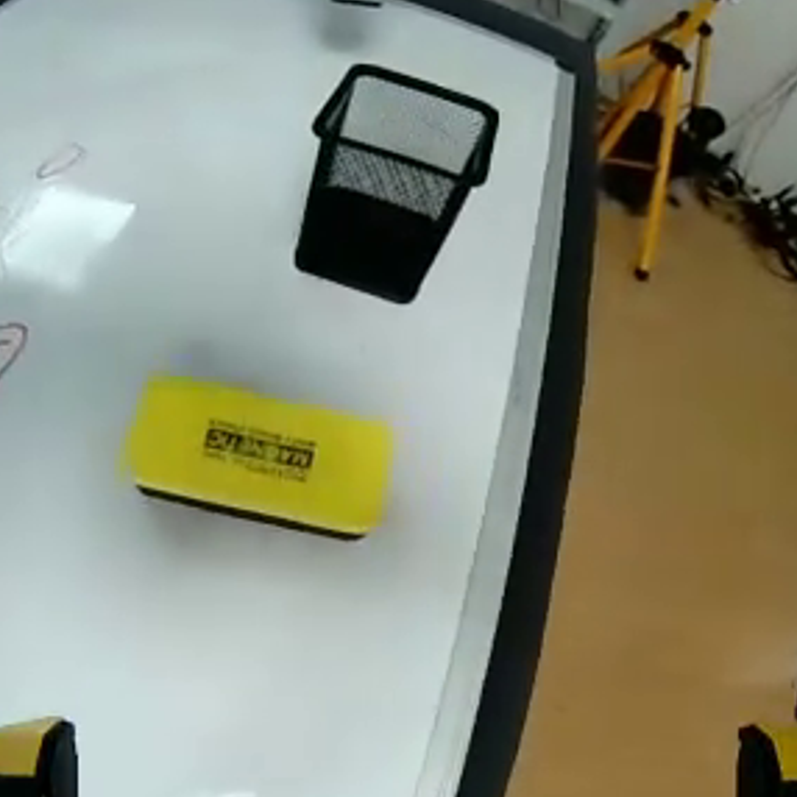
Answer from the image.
How long is the yellow eraser near (210, 444) in reality?
11.0cm
How broad is the yellow eraser near (210, 444)?
5.1cm
